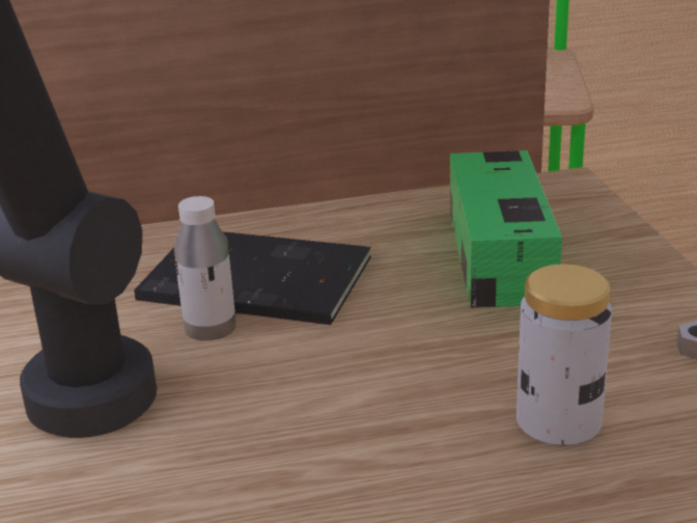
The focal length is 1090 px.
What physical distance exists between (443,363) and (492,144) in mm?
553

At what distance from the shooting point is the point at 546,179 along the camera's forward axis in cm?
123.1

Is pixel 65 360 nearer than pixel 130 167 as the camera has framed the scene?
Yes

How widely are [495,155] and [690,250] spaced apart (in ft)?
5.16

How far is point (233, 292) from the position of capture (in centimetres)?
100.8

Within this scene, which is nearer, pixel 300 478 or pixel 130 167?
pixel 300 478

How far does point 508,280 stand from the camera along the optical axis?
97.5 centimetres

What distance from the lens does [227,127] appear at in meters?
1.31

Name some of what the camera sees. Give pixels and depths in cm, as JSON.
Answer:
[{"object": "jar", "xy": [563, 354], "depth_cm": 76.4}, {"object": "bottle", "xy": [203, 272], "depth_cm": 92.3}, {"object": "book", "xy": [275, 277], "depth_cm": 102.9}]

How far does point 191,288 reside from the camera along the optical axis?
0.93 meters

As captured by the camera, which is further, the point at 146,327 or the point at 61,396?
the point at 146,327

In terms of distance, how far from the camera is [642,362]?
901mm

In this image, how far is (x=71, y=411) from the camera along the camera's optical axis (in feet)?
2.69

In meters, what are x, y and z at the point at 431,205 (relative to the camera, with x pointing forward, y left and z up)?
(1.181, -0.090, 0.060)

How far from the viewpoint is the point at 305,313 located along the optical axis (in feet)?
3.19

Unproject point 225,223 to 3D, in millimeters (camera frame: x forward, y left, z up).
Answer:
(1163, 132, 41)

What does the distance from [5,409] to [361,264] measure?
0.36 meters

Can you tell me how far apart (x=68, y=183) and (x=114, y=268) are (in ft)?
0.25
